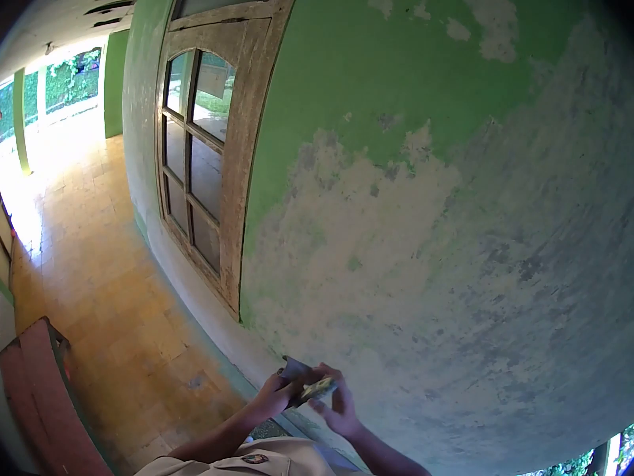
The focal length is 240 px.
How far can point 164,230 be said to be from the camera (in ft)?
4.29

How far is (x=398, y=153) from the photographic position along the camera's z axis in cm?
31.1

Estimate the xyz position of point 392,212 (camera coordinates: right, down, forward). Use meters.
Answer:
(0.113, -0.038, 0.353)

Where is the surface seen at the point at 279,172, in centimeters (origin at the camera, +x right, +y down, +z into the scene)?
(-7.6, -13.2, 47.4)

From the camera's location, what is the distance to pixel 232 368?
1.52 meters

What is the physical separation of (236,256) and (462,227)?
2.102ft

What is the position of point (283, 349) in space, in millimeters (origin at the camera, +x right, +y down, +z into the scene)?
(-123, 398, 801)

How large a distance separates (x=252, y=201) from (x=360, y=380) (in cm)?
56.0

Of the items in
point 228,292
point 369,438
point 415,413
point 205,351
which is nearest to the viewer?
point 369,438

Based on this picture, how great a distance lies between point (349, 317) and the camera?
1.665ft

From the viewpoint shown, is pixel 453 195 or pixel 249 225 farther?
pixel 249 225

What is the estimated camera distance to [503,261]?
26.2cm

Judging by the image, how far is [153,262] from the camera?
6.618ft

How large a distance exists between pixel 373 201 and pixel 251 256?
0.42 meters

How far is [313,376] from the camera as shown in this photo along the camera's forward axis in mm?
404

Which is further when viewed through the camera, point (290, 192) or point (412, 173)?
point (290, 192)

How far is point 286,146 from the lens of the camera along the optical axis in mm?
433

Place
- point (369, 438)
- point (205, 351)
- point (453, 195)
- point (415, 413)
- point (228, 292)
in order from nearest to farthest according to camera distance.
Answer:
point (453, 195) < point (369, 438) < point (415, 413) < point (228, 292) < point (205, 351)

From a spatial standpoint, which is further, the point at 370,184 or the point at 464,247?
the point at 370,184

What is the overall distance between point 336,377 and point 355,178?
0.34 metres

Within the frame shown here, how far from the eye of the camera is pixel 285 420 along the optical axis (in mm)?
1328

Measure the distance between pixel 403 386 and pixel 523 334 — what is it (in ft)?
1.08

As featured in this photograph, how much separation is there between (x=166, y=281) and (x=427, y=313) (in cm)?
222.2
